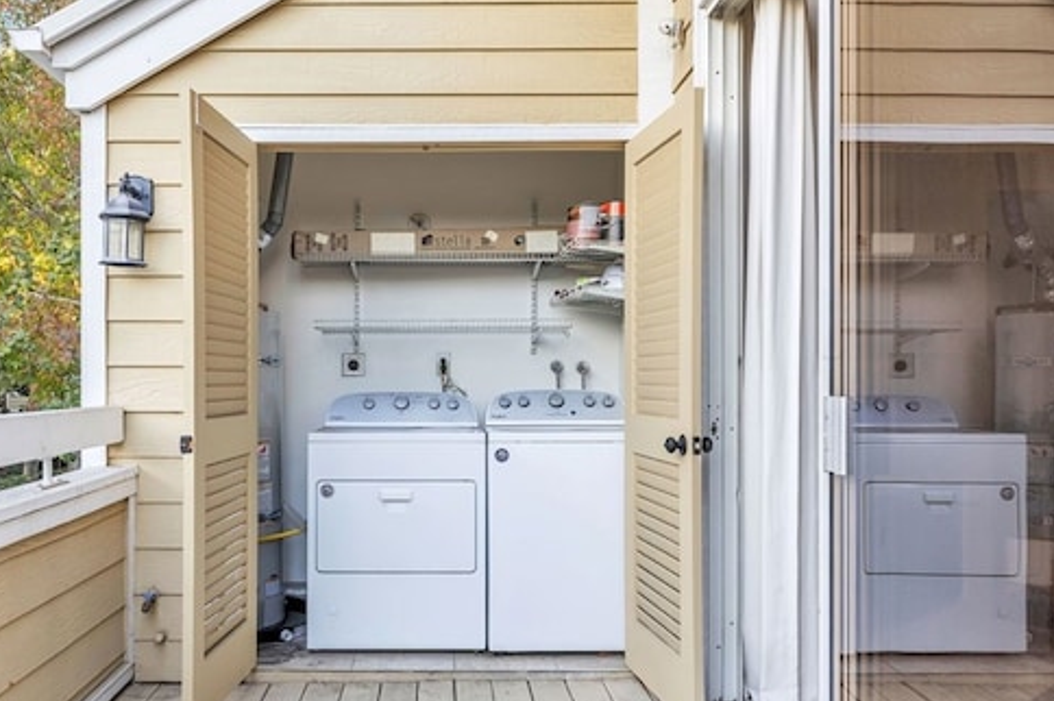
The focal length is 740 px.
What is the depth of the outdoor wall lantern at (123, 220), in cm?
256.8
